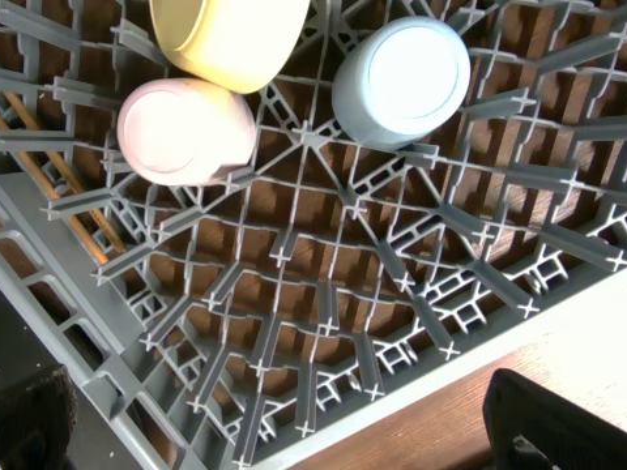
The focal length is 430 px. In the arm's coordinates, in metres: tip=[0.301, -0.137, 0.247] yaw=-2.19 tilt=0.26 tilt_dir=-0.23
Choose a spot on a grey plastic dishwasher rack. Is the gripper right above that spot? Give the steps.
Grey plastic dishwasher rack: pixel (382, 325)
Spot straight below the gripper: (307, 219)
Error right in the picture ≈ 0.063 m
Error up in the picture ≈ -0.089 m
Picture right, in the arm's axes = (cos(yaw), sin(yaw)) = (cos(-2.19), sin(-2.19)) = (-0.580, -0.814)
Picture up, in the arm's axes = (-sin(yaw), cos(yaw)) = (0.814, -0.580)
Move = error right × picture right + error up × picture up = 0.063 × (-0.580, -0.814) + (-0.089) × (0.814, -0.580) = (-0.109, 0.000) m
New position = tip + move = (0.301, -0.137) + (-0.109, 0.000) = (0.192, -0.137) m
Distance to move = √((-0.109)² + 0.000²) = 0.109 m
Lined up (within 0.02 m)? 0.109 ≥ 0.02, so no
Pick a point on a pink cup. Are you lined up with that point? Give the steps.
Pink cup: pixel (186, 127)
Spot straight below the gripper: (307, 219)
Error right in the picture ≈ -0.064 m
Error up in the picture ≈ 0.066 m
Picture right, in the arm's axes = (cos(yaw), sin(yaw)) = (cos(-2.19), sin(-2.19)) = (-0.580, -0.814)
Picture up, in the arm's axes = (-sin(yaw), cos(yaw)) = (0.814, -0.580)
Move = error right × picture right + error up × picture up = -0.064 × (-0.580, -0.814) + 0.066 × (0.814, -0.580) = (0.091, 0.014) m
New position = tip + move = (0.301, -0.137) + (0.091, 0.014) = (0.392, -0.123) m
Distance to move = √(0.091² + 0.014²) = 0.092 m
Lined up (within 0.02 m)? 0.092 ≥ 0.02, so no
